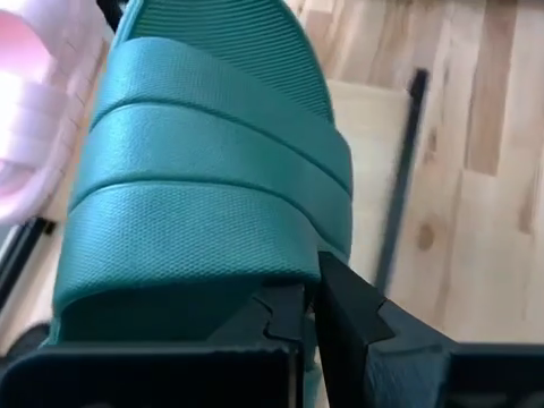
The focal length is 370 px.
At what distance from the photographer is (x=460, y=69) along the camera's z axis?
19.86 inches

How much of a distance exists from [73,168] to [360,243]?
27.5cm

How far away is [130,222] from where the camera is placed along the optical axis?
3.07 inches

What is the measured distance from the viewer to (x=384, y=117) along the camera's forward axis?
1.057ft

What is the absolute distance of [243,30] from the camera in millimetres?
113

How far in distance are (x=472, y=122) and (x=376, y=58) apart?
161 mm

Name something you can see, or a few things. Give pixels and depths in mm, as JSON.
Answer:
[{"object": "ribbed strap", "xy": [255, 266], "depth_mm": 82}]

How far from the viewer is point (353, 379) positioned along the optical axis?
6.6 centimetres

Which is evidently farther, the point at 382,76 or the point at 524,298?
the point at 382,76

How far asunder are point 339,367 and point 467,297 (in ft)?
1.284

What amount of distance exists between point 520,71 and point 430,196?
0.231 m

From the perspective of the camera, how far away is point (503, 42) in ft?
1.681

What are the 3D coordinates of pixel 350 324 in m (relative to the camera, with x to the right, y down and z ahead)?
(0.014, 0.022, 0.066)

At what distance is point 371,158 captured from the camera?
1.017ft

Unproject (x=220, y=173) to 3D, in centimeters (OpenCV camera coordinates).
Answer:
(-1.2, -0.7, 9.0)

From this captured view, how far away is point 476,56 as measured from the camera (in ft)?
1.670

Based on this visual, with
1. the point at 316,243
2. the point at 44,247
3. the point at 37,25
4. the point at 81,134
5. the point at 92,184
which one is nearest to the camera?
the point at 92,184
